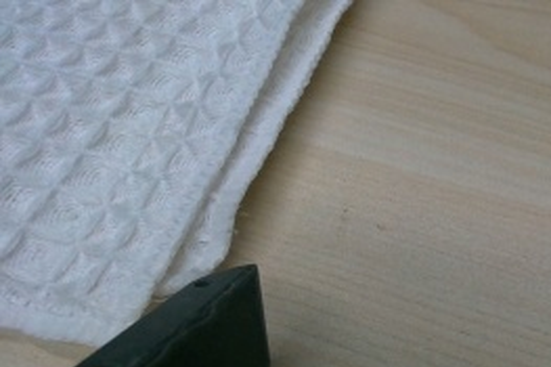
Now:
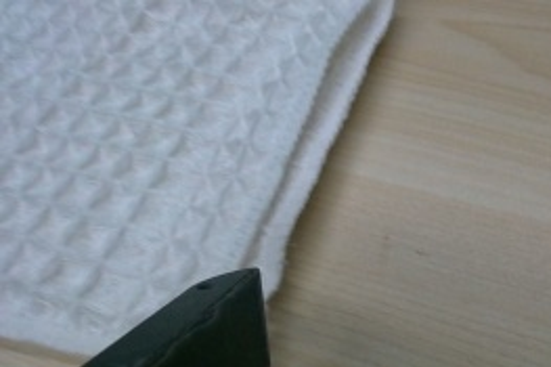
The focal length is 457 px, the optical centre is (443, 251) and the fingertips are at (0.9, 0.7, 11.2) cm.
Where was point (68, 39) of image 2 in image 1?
out of view
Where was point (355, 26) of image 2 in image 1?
out of view
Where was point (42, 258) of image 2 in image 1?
out of view
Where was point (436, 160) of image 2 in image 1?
[401, 133]
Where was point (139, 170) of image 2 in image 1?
[75, 130]
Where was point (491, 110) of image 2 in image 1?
[459, 85]
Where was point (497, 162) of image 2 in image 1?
[464, 138]
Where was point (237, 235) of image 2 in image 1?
[183, 202]
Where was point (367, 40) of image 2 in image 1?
[333, 8]
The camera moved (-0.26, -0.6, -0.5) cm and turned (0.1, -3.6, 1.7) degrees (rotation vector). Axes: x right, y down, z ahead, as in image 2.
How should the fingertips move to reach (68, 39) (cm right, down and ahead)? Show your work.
Match in image 1: out of view, so can't triangulate
Depth by eye: about 16.5 cm
Right of the camera: about -13.7 cm
Down from the camera: about -7.7 cm
Offset = (right, down, depth) - fingertips = (-13.7, -7.7, 16.5) - (0.9, 0.7, 11.2) = (-14.6, -8.4, 5.3) cm
Would the fingertips close on that exact spot? no
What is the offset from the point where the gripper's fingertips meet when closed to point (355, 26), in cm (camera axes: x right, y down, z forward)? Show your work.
Match in image 1: out of view, so can't triangulate
Depth by eye: about 14.9 cm
Right of the camera = (x - centre x) * depth / focal length = (355 - 443) * 14.9 / 457 = -2.9 cm
Down from the camera = (y - centre y) * depth / focal length = (26 - 251) * 14.9 / 457 = -7.3 cm
Offset = (right, down, depth) - fingertips = (-2.9, -7.3, 14.9) - (0.9, 0.7, 11.2) = (-3.8, -8.0, 3.7) cm
Would the fingertips close on that exact spot? no
